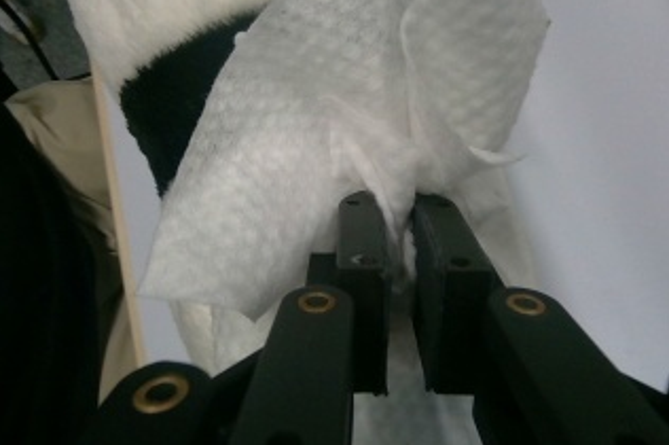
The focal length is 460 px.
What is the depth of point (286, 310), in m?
0.07
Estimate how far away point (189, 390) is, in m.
0.06
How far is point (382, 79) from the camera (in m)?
0.10
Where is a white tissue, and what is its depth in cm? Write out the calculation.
Position in the image: (371, 87)
Edge pixels: (161, 219), (542, 10)
Size in the image = sqrt((542 - 161)^2 + (219 - 10)^2) = 435 px
Real size: about 9.5 cm
Depth = focal length * real size / size in the image = 460 * 9.5 / 435 = 10.0 cm
